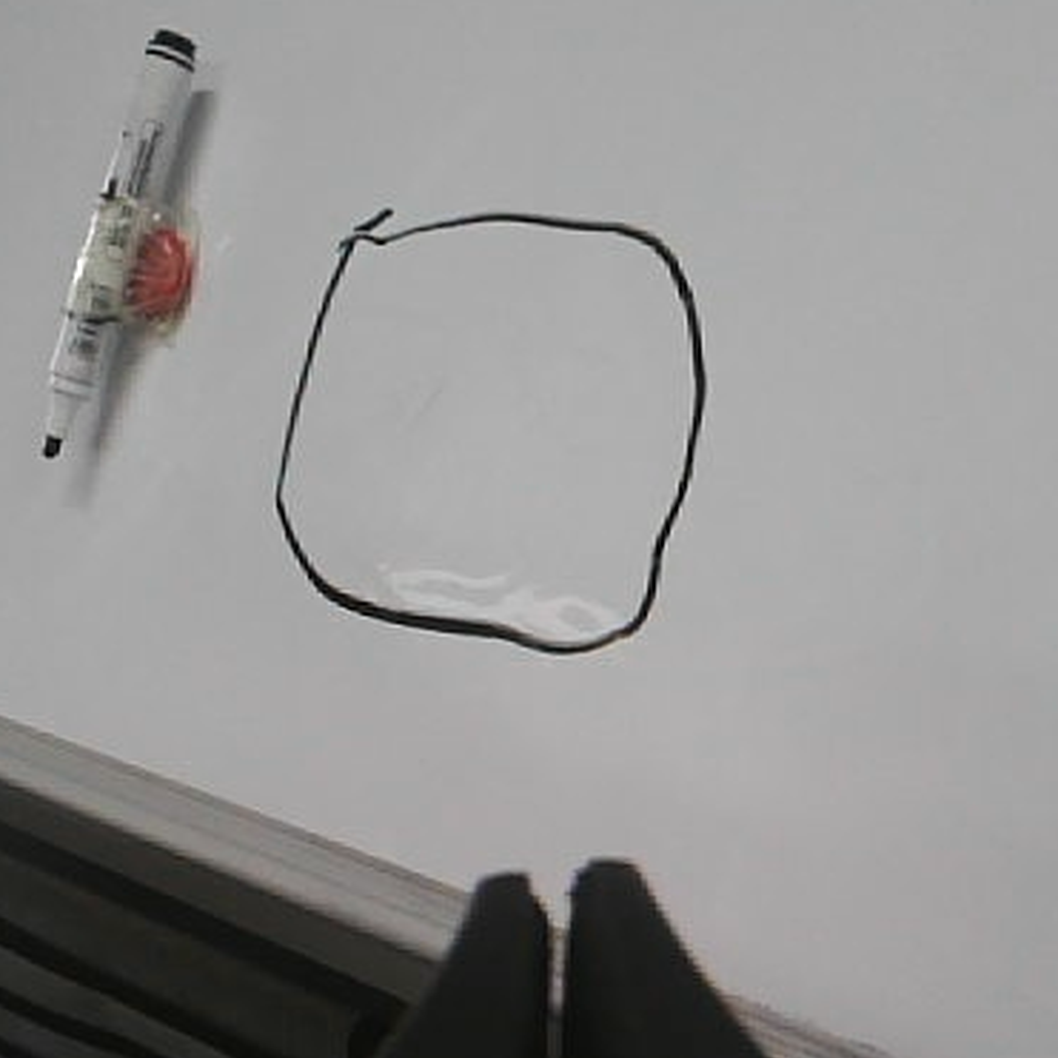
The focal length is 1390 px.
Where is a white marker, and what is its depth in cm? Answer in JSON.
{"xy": [146, 144], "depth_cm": 44.6}
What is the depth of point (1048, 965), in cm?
29.6
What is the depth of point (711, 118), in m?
0.36
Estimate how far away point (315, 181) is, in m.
0.43
